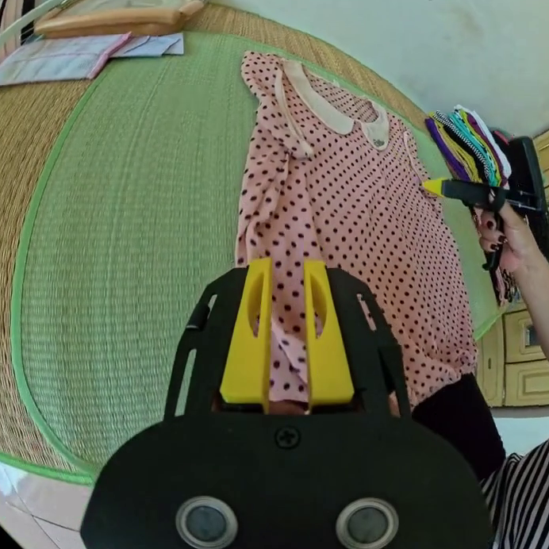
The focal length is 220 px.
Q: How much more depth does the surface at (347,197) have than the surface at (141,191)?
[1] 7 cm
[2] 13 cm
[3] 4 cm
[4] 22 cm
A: [2]
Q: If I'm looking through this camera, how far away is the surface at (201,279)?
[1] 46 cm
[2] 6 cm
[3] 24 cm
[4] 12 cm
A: [3]
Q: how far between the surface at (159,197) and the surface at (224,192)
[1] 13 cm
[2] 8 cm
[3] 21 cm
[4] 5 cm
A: [2]
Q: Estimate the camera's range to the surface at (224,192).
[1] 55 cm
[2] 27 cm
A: [2]
